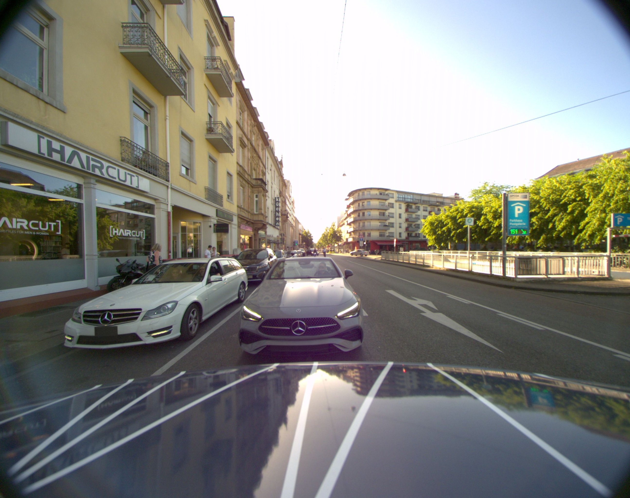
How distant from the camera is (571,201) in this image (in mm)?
16928

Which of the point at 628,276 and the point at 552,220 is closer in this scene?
the point at 628,276

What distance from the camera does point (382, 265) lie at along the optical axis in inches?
829

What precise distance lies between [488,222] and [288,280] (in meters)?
28.4

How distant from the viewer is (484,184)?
42360mm

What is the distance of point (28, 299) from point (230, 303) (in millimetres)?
4737

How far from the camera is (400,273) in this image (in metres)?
14.7

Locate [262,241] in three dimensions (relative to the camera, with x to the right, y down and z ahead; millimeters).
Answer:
(-7257, -1294, 30072)

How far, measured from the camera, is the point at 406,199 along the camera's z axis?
65.5 m

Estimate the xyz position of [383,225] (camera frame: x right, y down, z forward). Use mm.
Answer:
(19063, -7433, 62618)

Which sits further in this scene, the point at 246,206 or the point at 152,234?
the point at 246,206

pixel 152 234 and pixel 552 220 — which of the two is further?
pixel 552 220

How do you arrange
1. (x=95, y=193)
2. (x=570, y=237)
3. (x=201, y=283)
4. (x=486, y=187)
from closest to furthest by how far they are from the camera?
(x=201, y=283)
(x=95, y=193)
(x=570, y=237)
(x=486, y=187)

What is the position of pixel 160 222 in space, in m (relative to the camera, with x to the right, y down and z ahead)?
(-6.80, -1.28, 9.63)

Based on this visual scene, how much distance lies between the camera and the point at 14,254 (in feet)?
28.9

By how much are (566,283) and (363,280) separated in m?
8.47

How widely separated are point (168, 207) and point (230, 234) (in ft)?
26.2

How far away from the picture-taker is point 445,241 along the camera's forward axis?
3113cm

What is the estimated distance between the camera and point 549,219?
18.8 m

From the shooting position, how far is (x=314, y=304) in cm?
319

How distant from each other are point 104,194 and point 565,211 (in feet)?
93.7

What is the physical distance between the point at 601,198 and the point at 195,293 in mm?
23232

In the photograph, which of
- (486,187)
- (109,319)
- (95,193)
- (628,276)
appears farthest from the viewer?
(486,187)
